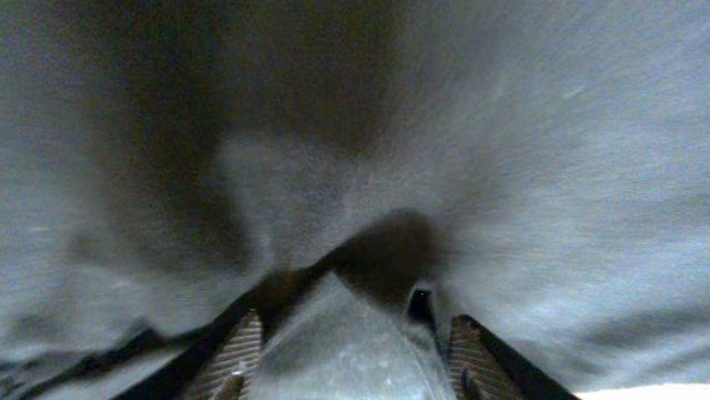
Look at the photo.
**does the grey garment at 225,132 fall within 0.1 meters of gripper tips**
yes

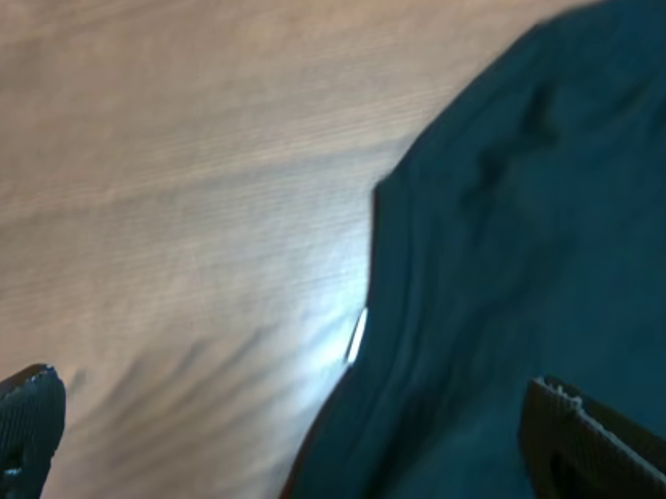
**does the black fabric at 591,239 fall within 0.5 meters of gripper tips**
yes

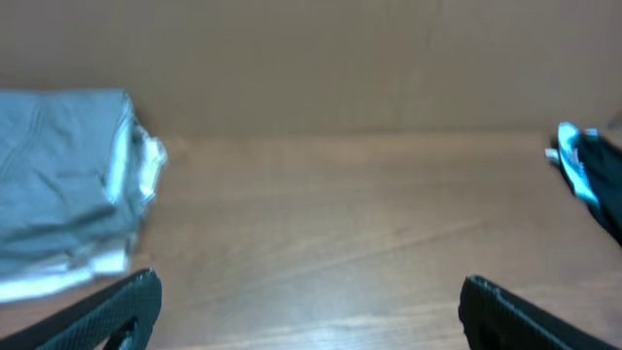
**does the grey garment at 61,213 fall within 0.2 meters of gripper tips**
no

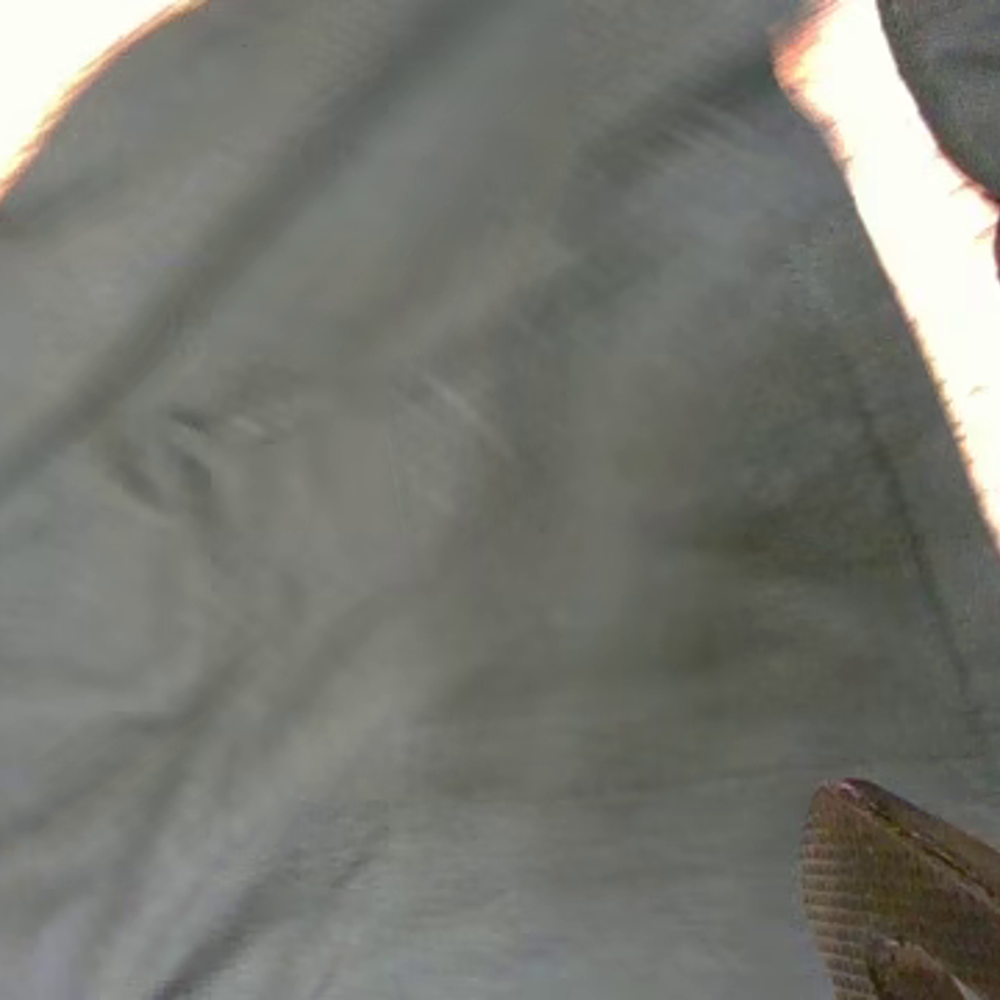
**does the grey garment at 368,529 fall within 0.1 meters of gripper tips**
no

